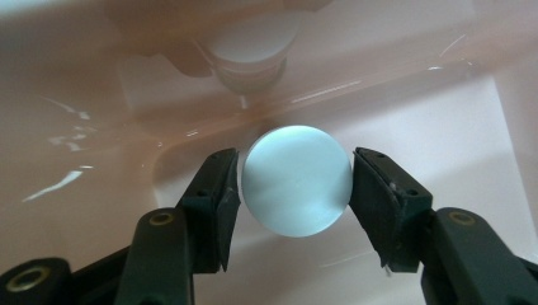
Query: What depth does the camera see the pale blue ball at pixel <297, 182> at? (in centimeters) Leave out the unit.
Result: 8.0
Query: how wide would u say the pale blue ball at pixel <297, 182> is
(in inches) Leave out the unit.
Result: 1.3
